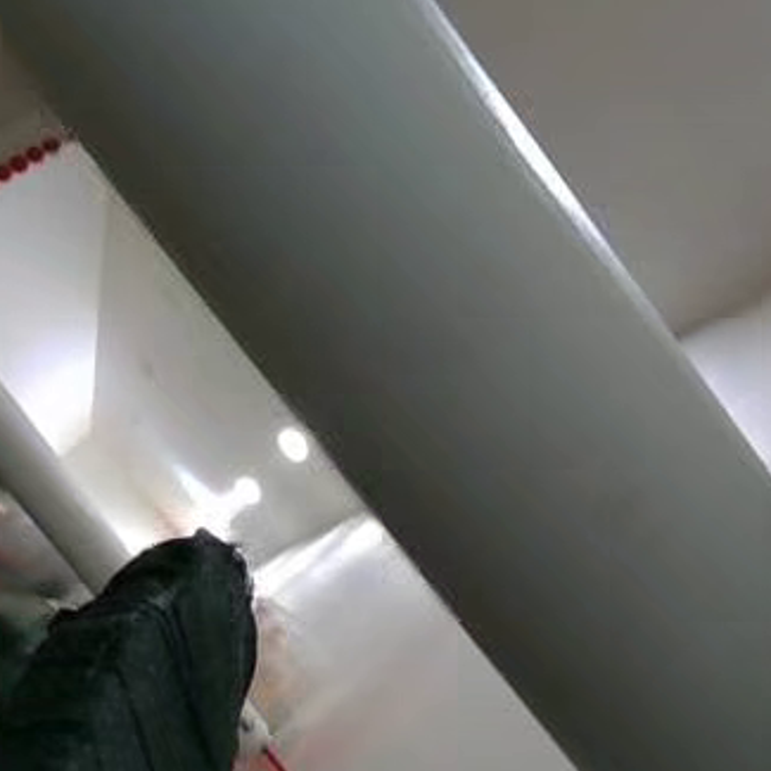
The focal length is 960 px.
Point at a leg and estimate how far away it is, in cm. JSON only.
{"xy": [480, 480], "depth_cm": 7.0}
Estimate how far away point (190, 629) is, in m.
0.087
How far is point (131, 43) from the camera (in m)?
0.067
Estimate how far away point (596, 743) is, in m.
0.077
